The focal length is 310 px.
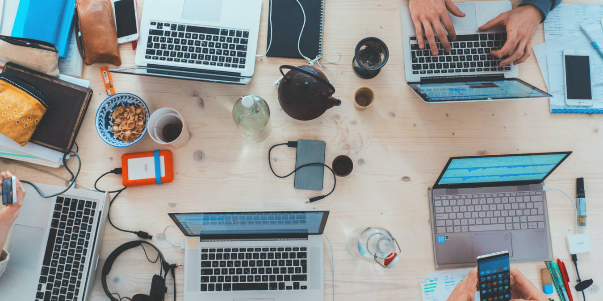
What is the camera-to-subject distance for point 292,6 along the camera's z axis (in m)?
1.07

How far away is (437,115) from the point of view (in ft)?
3.49

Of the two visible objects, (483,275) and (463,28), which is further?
(463,28)

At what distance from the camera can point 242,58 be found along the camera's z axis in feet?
3.32

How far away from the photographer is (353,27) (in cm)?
109

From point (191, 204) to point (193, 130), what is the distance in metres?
0.24

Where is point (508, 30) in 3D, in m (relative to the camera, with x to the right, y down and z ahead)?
(0.66, -0.38, 1.00)

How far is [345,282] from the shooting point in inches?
38.7

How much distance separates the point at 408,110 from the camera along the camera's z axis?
1.06m

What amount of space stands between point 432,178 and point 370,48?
1.55ft

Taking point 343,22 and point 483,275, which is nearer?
point 483,275

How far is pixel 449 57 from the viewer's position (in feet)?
3.39

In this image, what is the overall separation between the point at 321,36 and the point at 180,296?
0.95 meters

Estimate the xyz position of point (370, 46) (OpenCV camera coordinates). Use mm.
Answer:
(225, -339, 1021)

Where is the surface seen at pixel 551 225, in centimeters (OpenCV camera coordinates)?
(82, 25, 103)

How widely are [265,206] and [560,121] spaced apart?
1.04 meters

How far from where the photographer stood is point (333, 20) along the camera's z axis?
3.58 feet

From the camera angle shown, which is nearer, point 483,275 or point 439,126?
point 483,275

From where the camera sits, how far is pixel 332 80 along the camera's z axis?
1056 mm

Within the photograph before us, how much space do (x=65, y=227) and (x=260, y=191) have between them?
57 cm

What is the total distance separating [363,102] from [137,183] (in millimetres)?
774
